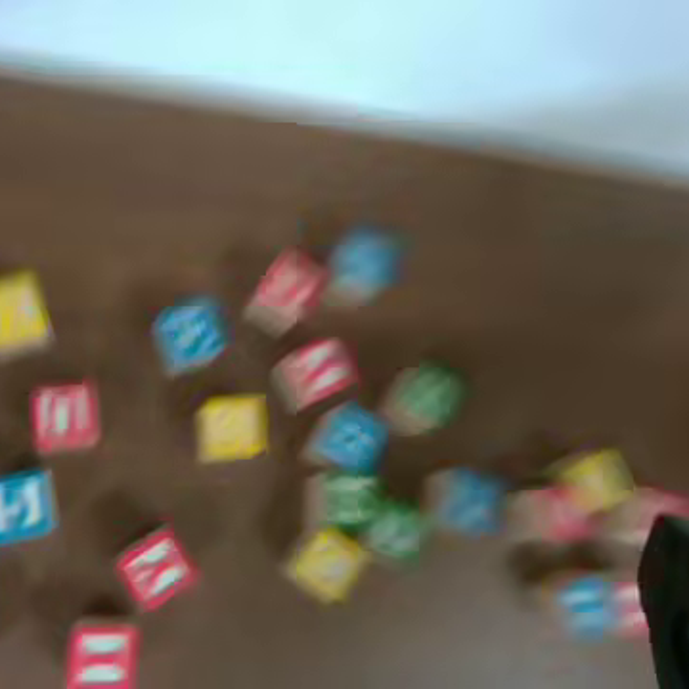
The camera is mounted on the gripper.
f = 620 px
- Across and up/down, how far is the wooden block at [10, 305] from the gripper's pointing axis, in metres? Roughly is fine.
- Go 0.15 metres left and 0.05 metres down.
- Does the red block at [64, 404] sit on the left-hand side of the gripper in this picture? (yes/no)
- Yes.
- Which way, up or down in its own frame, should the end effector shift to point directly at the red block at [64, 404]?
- The gripper should go down.
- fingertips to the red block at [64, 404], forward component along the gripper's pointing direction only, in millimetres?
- Roughly 210 millimetres.
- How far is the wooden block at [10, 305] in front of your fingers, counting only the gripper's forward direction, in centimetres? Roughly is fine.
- The wooden block at [10, 305] is 24 centimetres ahead.
